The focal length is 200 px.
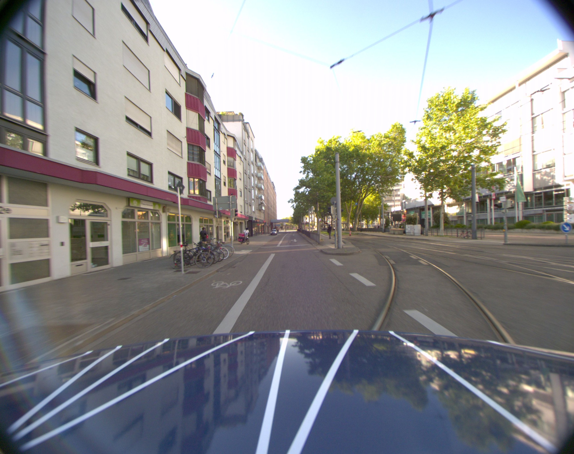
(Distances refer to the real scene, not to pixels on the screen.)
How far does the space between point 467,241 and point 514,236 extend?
17.3m

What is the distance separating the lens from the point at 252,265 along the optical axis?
983 centimetres

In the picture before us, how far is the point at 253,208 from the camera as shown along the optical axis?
149 feet

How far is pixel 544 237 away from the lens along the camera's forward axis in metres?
24.9

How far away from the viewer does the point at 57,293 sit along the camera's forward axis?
5.85 m

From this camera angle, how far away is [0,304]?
16.7ft

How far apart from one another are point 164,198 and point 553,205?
52924 millimetres

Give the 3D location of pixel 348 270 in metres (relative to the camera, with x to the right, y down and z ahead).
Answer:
(2.51, 1.73, 8.41)

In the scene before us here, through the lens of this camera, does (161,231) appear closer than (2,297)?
No

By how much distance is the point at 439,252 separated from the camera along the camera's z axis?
13357 millimetres

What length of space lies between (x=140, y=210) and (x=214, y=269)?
606 centimetres

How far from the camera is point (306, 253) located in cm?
1476

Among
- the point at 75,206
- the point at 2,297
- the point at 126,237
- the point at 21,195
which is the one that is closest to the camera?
the point at 2,297

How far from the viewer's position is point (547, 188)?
32.4 meters

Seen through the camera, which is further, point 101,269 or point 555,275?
point 101,269

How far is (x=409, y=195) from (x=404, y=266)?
69123 millimetres

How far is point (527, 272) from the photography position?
744 centimetres

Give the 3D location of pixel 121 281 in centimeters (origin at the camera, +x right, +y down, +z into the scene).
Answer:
(-589, 184, 711)

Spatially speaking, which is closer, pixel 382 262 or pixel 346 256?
pixel 382 262

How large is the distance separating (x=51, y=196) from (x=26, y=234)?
1.47 metres

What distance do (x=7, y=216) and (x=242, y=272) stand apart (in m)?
7.08

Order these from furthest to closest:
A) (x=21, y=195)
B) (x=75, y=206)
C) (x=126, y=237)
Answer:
(x=126, y=237) → (x=75, y=206) → (x=21, y=195)

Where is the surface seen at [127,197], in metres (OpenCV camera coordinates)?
(-7.52, -1.49, 9.41)
